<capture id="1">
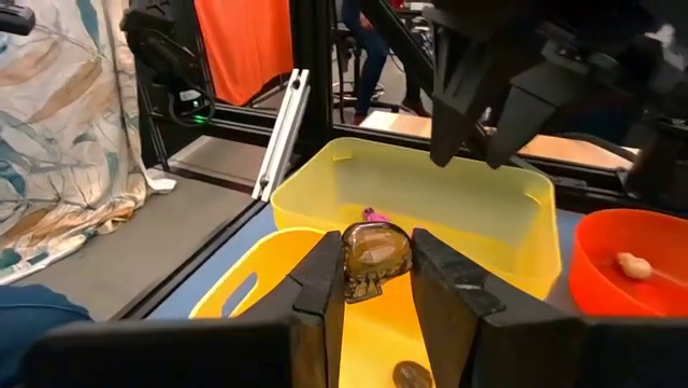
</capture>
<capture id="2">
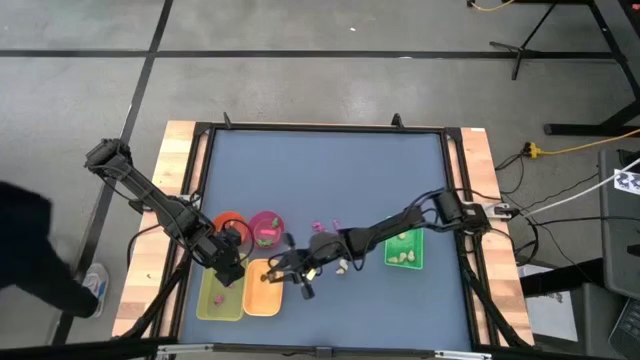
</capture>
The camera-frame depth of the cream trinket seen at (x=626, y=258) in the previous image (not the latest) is 26.7 centimetres.
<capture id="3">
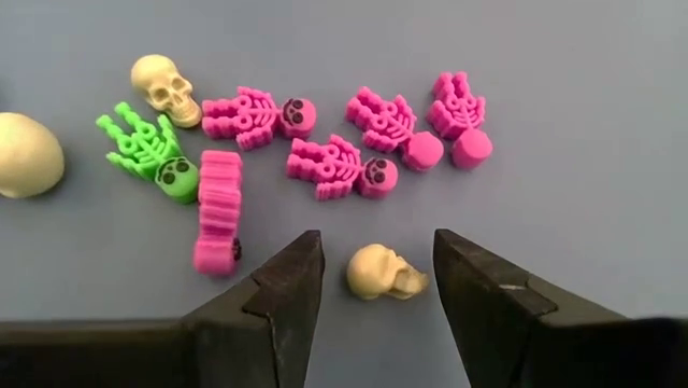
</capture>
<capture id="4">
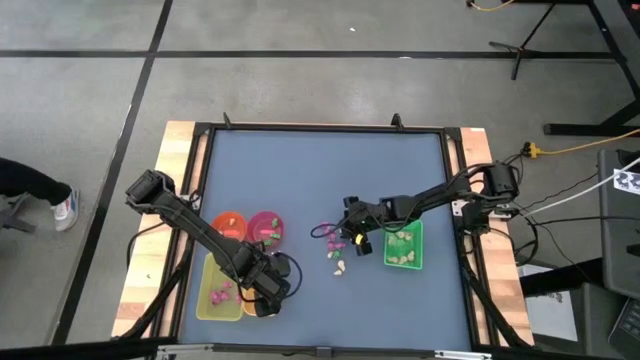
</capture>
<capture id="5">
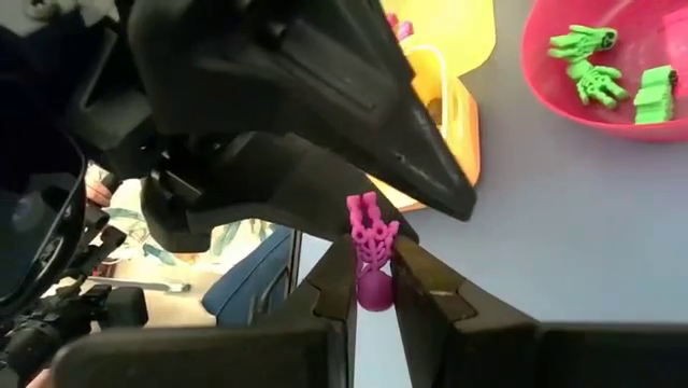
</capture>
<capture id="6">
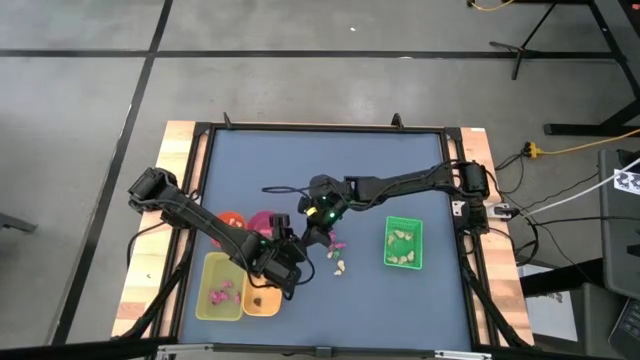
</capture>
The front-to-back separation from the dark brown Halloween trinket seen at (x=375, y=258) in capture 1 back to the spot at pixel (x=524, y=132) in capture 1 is 10.9 centimetres.
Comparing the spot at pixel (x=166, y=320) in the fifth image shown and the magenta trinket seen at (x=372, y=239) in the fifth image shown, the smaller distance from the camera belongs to the magenta trinket seen at (x=372, y=239) in the fifth image shown.
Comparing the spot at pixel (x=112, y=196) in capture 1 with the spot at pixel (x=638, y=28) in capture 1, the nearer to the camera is the spot at pixel (x=638, y=28) in capture 1.
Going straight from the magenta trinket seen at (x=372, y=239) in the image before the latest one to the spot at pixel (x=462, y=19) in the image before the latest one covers 26.3 centimetres.
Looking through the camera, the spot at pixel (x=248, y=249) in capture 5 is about 218.5 centimetres away.
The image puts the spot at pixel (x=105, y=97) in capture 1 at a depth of 171.7 centimetres.
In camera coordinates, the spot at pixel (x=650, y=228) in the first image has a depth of 26.5 centimetres.
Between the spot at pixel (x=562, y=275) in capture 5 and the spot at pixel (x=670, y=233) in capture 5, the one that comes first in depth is the spot at pixel (x=670, y=233) in capture 5.
